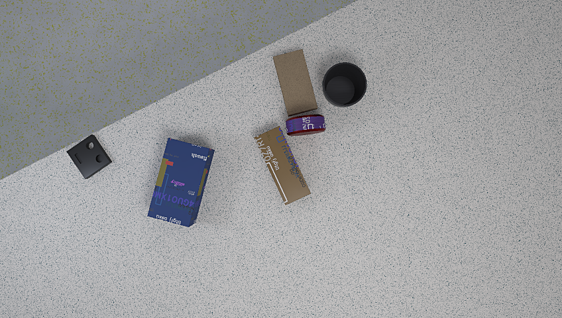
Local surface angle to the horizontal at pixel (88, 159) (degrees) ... 0°
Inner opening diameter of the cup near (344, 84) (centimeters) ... 9 cm
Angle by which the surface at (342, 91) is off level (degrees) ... 0°
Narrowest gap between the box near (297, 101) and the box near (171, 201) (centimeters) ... 18 cm
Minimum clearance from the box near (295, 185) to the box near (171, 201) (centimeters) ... 9 cm
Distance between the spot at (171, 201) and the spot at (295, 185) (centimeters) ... 27 cm
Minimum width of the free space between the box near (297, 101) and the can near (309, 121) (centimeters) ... 1 cm
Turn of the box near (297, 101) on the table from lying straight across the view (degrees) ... 75°
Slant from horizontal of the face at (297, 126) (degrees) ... 26°
